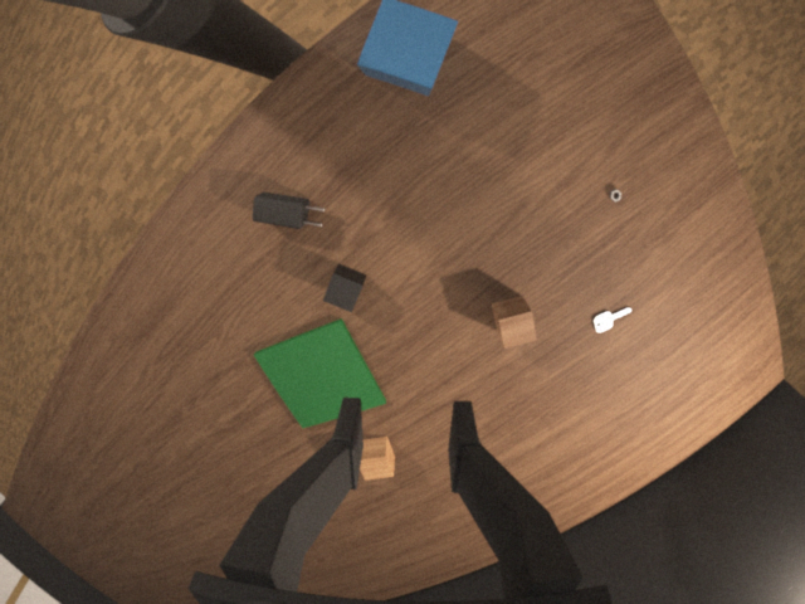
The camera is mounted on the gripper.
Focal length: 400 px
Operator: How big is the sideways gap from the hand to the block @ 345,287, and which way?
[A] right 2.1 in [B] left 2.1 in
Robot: B
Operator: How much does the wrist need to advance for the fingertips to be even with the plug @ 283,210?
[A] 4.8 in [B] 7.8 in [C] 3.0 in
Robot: B
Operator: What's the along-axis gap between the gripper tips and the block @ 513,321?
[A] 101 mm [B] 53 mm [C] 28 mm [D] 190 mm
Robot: D
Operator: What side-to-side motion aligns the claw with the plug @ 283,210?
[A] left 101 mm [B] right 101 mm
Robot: A
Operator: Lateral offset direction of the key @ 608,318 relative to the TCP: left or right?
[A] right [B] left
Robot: A
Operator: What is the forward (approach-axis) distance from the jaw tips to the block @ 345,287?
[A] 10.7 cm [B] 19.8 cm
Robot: B
